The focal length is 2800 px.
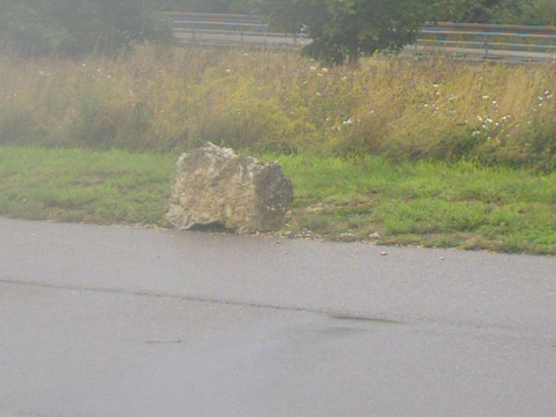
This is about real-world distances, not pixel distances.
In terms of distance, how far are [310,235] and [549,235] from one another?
182 cm

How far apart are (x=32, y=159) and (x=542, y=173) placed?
17.2 feet

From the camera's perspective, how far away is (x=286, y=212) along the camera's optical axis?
19.6 meters

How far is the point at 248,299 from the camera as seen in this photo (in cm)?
1574

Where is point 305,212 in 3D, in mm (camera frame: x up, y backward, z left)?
(-34, -19744, -191)

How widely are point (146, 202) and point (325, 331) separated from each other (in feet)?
23.8

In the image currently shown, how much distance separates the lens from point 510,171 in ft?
71.2

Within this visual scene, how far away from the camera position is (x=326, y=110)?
1101 inches

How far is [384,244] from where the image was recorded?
61.9 ft

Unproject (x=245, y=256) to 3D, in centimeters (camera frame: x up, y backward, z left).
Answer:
(-31, -1822, 21)

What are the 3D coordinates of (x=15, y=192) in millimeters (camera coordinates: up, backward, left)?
(127, -22664, 2120)

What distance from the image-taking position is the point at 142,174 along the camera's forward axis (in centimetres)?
2280

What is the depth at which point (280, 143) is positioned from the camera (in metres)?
23.6

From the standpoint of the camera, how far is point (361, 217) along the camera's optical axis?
20061 mm

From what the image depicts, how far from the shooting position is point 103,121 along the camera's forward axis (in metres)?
25.4
